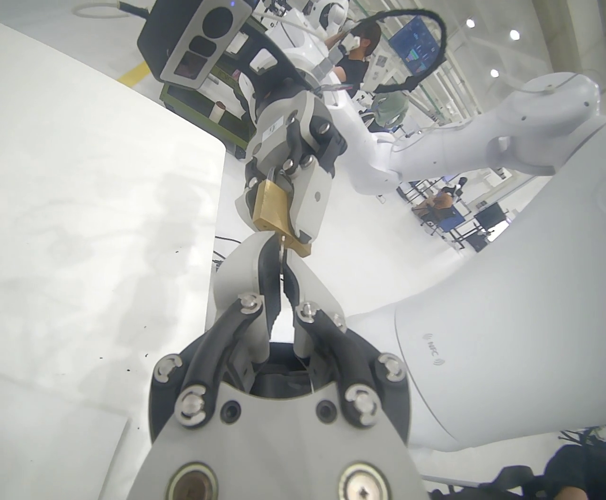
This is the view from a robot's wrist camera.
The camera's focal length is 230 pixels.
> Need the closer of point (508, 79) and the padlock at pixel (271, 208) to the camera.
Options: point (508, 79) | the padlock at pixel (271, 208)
the padlock at pixel (271, 208)
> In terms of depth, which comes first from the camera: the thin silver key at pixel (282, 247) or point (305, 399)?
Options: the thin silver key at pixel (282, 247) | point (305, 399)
point (305, 399)
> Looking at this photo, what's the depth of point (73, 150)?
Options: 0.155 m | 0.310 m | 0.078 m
0.310 m
